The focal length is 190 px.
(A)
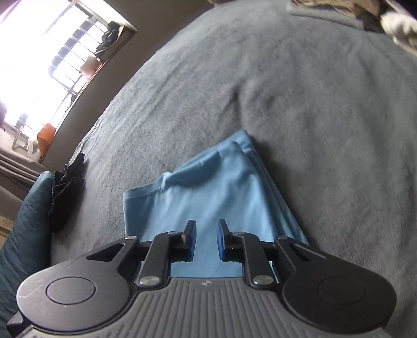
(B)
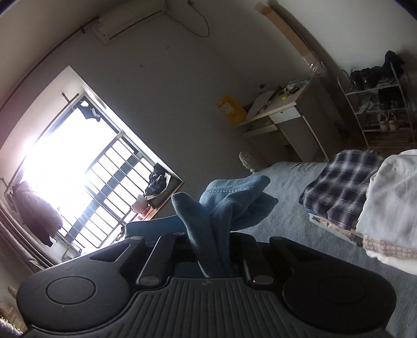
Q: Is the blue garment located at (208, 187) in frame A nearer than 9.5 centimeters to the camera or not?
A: No.
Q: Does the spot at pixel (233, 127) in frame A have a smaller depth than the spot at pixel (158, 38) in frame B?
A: Yes.
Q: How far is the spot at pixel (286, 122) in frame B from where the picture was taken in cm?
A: 137.3
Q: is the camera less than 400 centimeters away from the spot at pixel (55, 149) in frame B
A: Yes.
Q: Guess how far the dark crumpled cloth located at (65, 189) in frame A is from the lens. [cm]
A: 50.5
